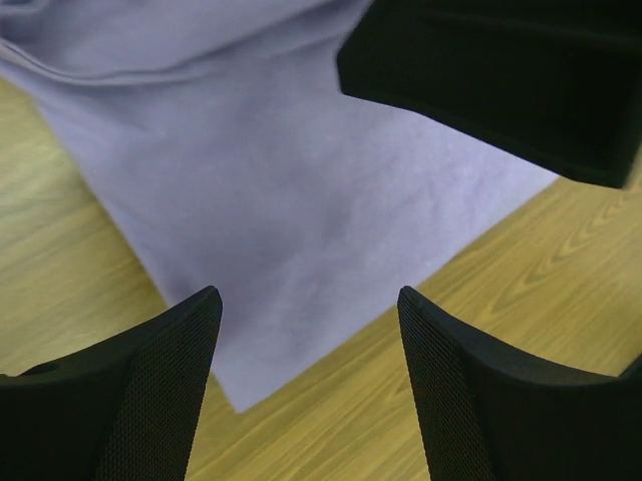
Projected onto the approach axis, the distance from the fingertips to the cloth at [282, 190] comes to 5.9 cm.
For alignment with the cloth at [282, 190], the direction of travel is left.
